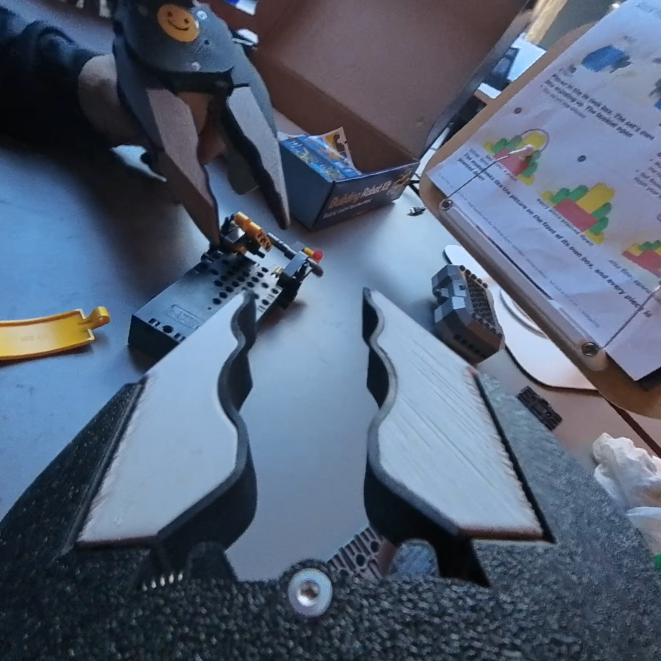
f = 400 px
Prompt: Am I right that point [657, 389] is closer to the camera than point [433, 485], or not? (Y/N)
Response: N

Prompt: What distance is there between point [370, 94] and point [214, 34] (meters)? Leave out the unit.
Response: 0.346

Prompt: camera to point [214, 34] distance pls
Give it in meters. Leave out the unit.
Response: 0.276

